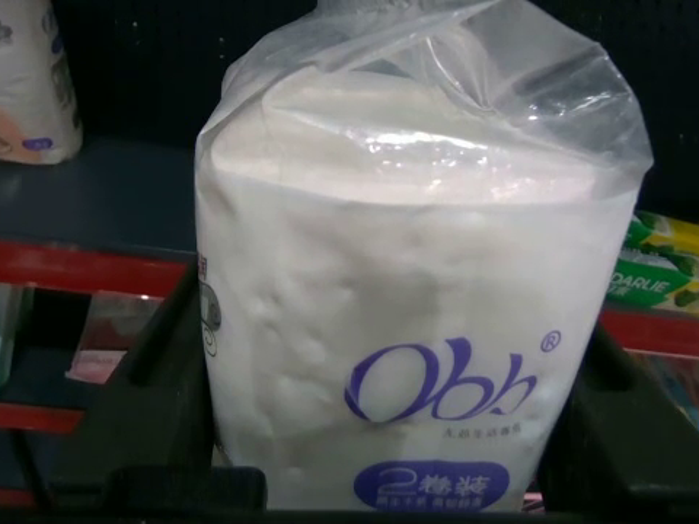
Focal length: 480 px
Quick one: depth of the spot at (690, 248) in meters?
Answer:
0.434 meters
Is the separation between the spot at (125, 144) and the camera under 0.2 meters?
Answer:
No
Estimate the distance between the camera and the spot at (108, 197). Measure in meters.
Answer:
0.411 meters
Measured from the camera, is the spot at (667, 205) farther than the spot at (15, 208)?
Answer:
Yes
Can you measure the spot at (125, 144) to the spot at (690, 248) in meters?
Answer:
0.528 meters
